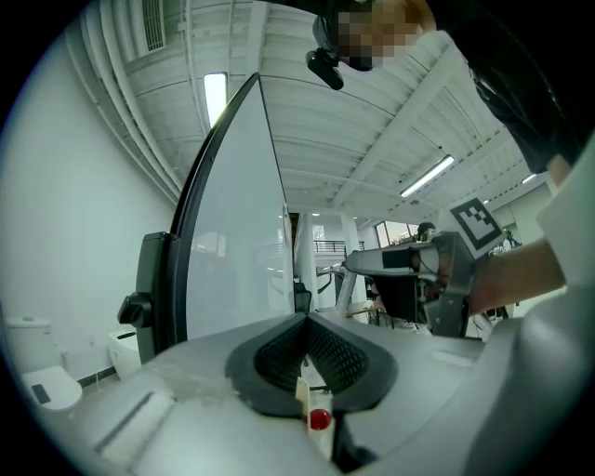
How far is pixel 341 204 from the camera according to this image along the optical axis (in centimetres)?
319.8

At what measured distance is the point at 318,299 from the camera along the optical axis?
2.657m

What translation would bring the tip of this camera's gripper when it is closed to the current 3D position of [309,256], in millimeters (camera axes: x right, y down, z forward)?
(165, 274, 2805)

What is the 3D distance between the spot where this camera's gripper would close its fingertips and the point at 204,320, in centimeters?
11.3

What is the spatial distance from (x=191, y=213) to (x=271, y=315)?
38.9cm

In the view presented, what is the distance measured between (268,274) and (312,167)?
2.205 metres

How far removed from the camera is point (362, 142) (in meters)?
1.700

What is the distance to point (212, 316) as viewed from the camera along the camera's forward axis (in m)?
0.133

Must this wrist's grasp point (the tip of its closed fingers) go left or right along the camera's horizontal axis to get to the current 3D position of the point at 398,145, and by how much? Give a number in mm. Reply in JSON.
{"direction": "right", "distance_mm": 1482}

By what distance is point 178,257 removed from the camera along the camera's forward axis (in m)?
0.094

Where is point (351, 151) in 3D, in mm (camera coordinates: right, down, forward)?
(775, -1365, 1854)

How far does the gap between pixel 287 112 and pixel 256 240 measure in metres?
1.789

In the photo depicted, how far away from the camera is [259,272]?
1.118 feet

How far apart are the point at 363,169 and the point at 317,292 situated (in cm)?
232.1

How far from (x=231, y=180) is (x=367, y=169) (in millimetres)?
2411

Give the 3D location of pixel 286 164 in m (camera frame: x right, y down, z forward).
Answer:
(-0.225, -1.223, 2.069)

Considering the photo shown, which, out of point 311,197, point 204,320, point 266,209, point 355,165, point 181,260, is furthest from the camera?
point 311,197

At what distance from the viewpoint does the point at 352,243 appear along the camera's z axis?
292.8 cm

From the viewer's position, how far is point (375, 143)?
1675 mm

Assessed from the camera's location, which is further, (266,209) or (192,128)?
(192,128)

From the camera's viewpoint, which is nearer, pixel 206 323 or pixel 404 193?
pixel 206 323

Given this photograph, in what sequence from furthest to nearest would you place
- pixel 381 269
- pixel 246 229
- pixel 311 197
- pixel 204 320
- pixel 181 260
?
pixel 311 197 → pixel 246 229 → pixel 381 269 → pixel 204 320 → pixel 181 260

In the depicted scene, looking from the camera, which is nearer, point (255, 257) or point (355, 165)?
point (255, 257)

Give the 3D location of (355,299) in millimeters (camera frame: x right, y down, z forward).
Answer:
(1086, 1180, 2563)

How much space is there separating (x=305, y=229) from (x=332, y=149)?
1.802 metres

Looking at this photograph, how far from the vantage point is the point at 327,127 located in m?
1.502

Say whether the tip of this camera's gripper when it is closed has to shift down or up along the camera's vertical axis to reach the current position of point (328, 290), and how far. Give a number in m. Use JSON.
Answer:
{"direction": "down", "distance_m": 1.001}
